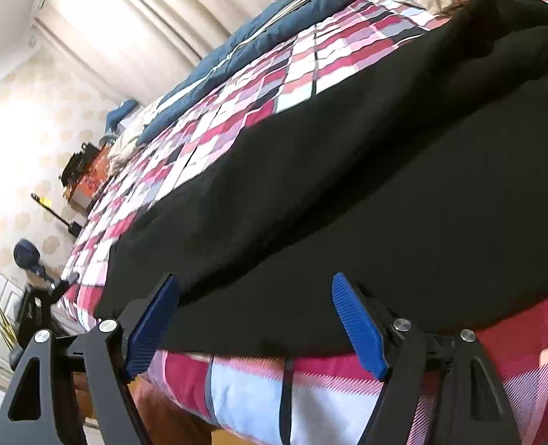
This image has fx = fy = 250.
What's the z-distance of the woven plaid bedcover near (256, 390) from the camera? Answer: 12.5 centimetres
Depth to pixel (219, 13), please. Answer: 117.5 centimetres
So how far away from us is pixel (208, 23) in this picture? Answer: 121.8 centimetres
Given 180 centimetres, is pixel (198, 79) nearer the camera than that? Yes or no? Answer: Yes
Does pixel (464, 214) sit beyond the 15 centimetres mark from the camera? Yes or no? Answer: No
